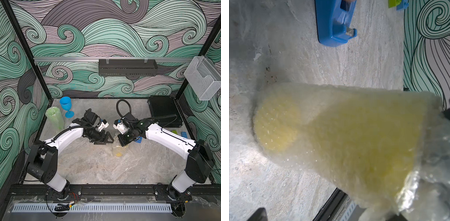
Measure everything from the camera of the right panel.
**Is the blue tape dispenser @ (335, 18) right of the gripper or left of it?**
Right.

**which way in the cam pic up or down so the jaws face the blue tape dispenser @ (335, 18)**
Up.

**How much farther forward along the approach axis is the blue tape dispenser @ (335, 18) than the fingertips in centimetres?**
~20.6 cm.

